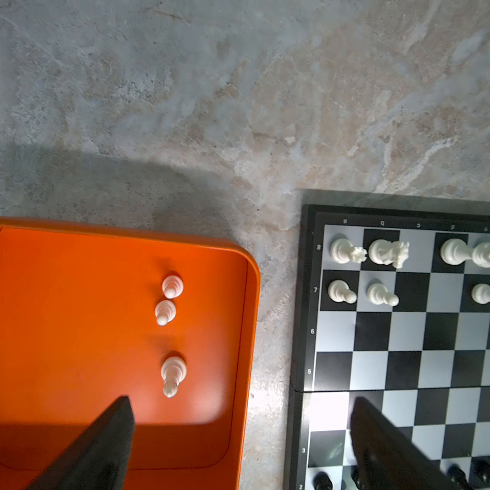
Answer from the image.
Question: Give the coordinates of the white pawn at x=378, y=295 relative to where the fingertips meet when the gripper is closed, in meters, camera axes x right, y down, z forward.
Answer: (0.109, -0.019, 0.122)

